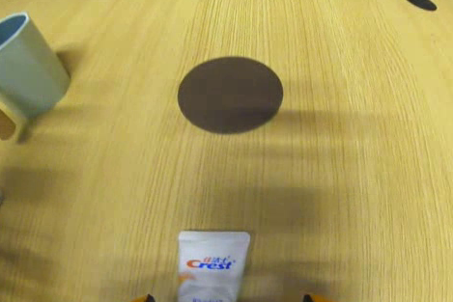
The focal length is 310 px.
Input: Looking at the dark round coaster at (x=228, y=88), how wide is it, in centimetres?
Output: 8.7 cm
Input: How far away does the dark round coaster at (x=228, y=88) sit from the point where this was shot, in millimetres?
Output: 250 mm
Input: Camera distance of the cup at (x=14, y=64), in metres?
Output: 0.188 m
